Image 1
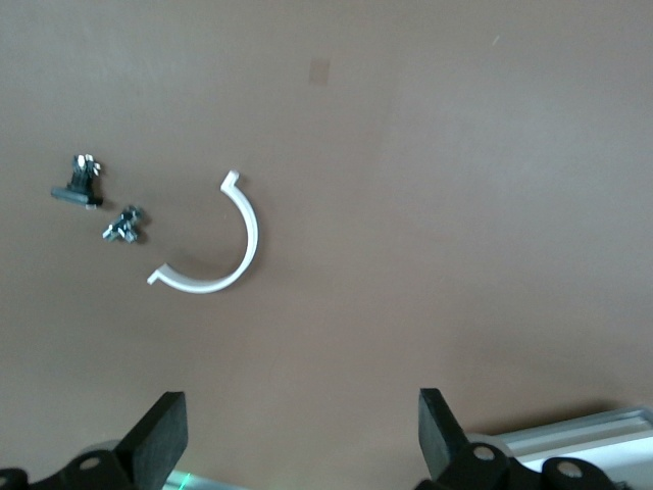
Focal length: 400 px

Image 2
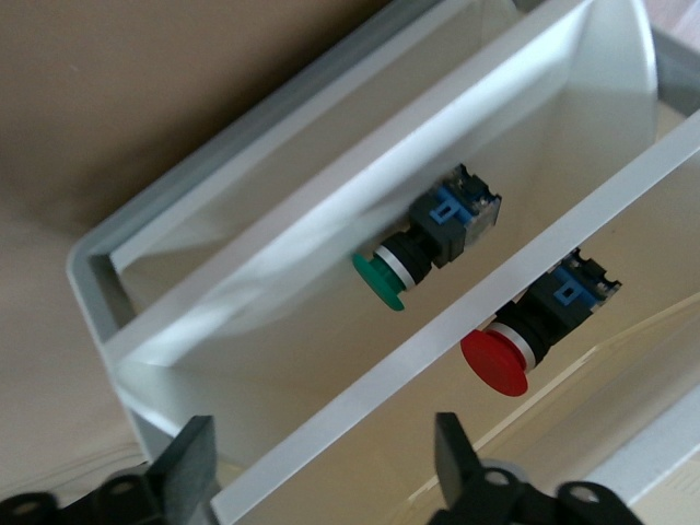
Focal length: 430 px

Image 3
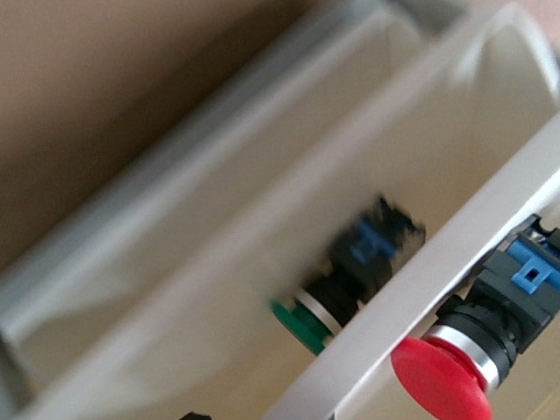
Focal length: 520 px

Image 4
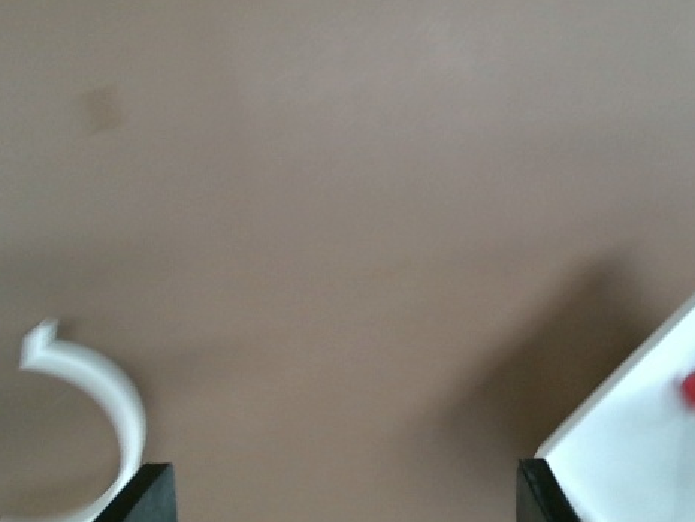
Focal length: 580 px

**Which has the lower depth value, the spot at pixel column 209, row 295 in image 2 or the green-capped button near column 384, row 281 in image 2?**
spot at pixel column 209, row 295 in image 2

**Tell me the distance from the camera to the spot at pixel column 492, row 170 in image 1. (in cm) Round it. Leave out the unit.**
50

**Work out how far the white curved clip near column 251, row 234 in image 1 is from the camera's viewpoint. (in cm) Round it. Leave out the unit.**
53

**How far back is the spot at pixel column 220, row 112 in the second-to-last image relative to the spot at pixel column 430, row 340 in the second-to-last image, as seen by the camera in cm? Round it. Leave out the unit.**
8

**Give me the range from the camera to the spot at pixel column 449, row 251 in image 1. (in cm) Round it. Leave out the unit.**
53

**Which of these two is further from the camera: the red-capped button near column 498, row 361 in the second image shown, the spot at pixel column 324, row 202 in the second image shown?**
red-capped button near column 498, row 361 in the second image shown

